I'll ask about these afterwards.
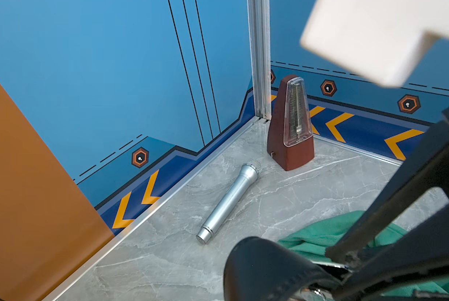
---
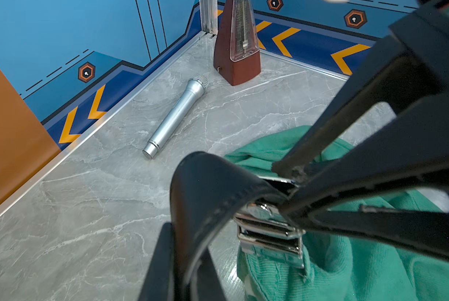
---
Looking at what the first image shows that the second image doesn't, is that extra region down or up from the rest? Up.
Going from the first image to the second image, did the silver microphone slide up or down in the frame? Up.
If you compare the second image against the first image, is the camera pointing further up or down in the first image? Up.
